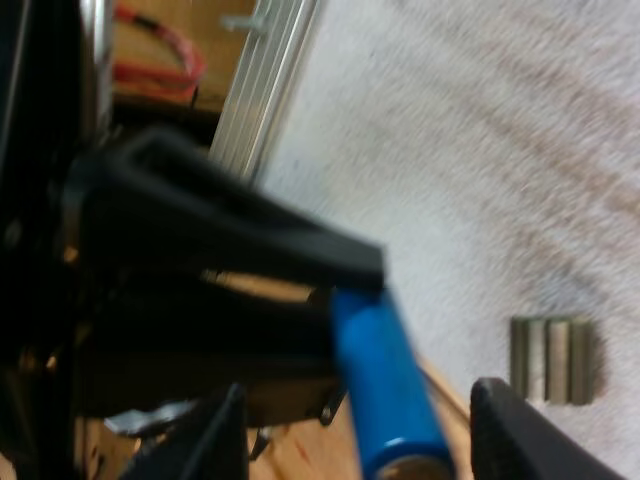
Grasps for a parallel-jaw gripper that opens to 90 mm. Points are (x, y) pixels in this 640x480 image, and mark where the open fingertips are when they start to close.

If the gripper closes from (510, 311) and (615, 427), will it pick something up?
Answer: Yes

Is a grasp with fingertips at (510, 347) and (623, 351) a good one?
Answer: Yes

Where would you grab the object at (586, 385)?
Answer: [[516, 407], [622, 287]]

